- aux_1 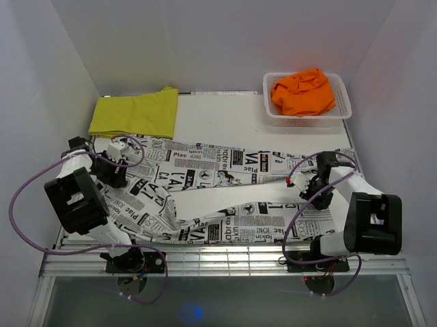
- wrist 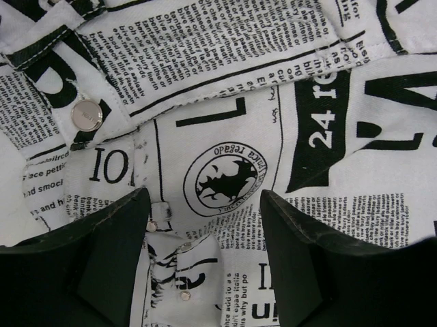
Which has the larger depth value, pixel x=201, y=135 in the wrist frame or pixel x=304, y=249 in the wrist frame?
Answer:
Pixel x=201, y=135 in the wrist frame
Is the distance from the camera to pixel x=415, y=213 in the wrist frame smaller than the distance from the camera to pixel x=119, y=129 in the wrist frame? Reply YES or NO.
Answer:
NO
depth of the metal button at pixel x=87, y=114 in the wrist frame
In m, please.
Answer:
Around 0.140 m
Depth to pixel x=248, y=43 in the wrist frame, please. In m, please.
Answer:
Around 0.133 m
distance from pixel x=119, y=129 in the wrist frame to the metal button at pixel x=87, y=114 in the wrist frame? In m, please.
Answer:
Around 0.019 m
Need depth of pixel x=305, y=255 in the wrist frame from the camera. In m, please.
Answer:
Around 0.072 m
